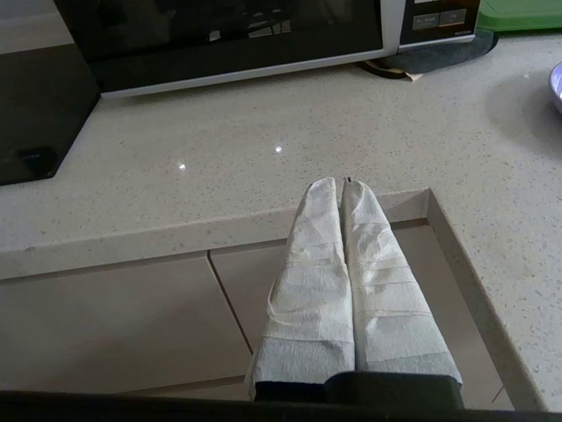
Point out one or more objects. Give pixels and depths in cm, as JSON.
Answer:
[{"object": "notch", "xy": [438, 206], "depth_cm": 31.2}]

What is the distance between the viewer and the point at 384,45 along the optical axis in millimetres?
475

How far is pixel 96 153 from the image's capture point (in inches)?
17.01

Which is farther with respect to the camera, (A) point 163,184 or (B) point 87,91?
(B) point 87,91

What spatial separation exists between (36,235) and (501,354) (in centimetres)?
38.6

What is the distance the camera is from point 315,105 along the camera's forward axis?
435 millimetres

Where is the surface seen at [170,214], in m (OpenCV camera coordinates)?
(-0.097, 0.003, 0.339)

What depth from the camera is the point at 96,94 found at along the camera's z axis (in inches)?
20.63

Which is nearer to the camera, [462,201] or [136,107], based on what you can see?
[462,201]

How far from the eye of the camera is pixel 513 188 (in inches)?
12.25

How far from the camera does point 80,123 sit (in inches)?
18.81

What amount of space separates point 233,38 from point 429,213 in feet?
1.00

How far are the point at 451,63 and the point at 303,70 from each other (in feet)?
0.60

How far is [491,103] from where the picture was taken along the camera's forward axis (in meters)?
0.39

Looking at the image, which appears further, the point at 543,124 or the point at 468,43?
the point at 468,43

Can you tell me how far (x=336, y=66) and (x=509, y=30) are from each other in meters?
0.25

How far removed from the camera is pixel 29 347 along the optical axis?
393 millimetres

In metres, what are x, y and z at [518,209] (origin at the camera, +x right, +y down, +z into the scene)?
(0.192, -0.001, 0.297)
